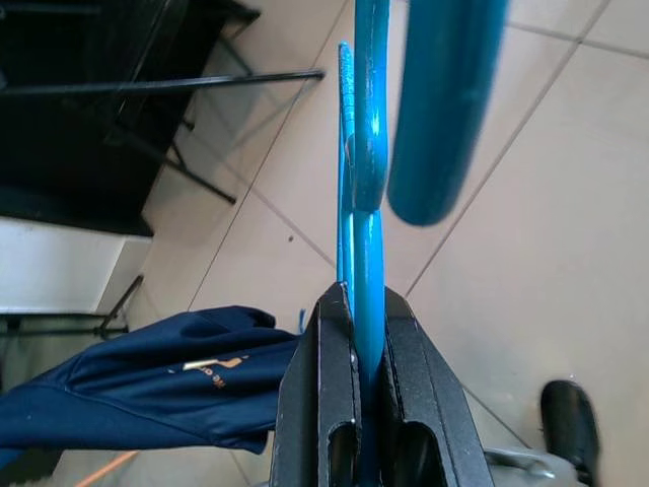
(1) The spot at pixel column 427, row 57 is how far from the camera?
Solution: Approximately 6.3 centimeters.
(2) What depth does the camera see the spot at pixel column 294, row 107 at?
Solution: Approximately 107.9 centimeters.
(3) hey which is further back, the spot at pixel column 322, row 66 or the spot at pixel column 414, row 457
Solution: The spot at pixel column 322, row 66.
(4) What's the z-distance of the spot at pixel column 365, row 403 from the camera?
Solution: Approximately 7.3 centimeters.
